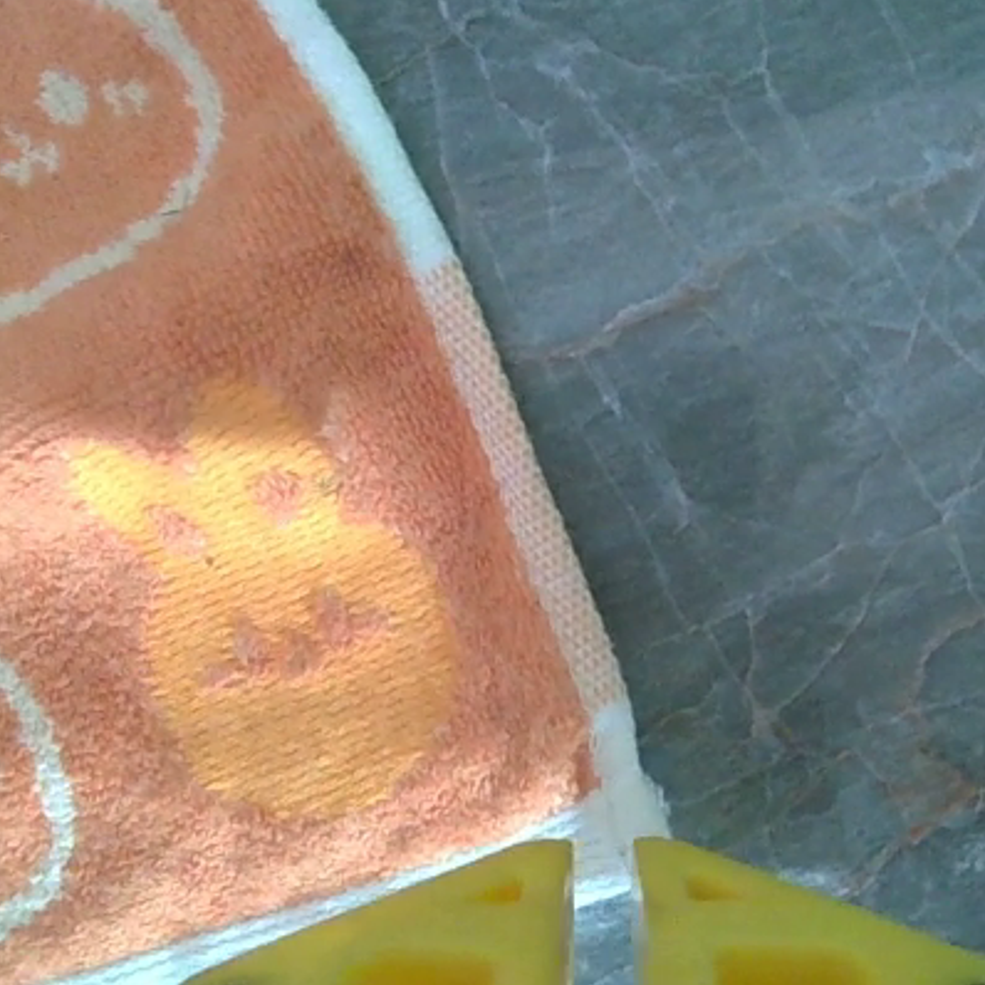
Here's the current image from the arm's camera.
Please give the horizontal and the vertical move that line up the jaws with the towel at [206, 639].
a. left: 52 millimetres, then up: 4 millimetres
b. right: 52 millimetres, then up: 4 millimetres
a

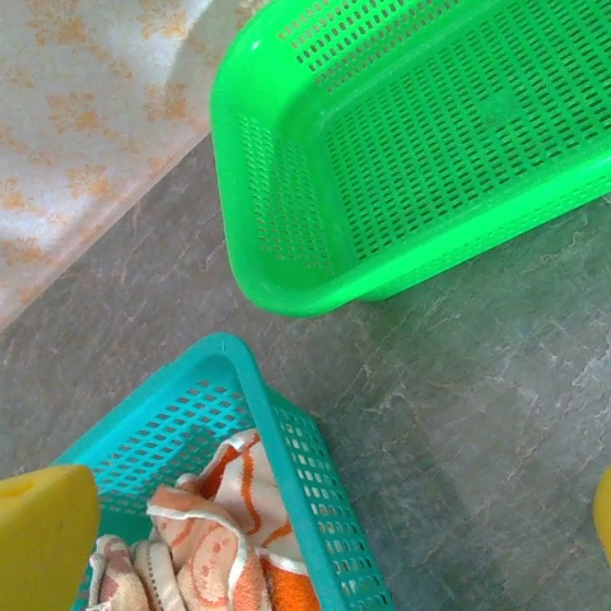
Please give the horizontal and the vertical move that line up the jaws with the green basket at [395, 136].
a. right: 40 millimetres, then up: 16 millimetres
b. left: 40 millimetres, then up: 16 millimetres
a

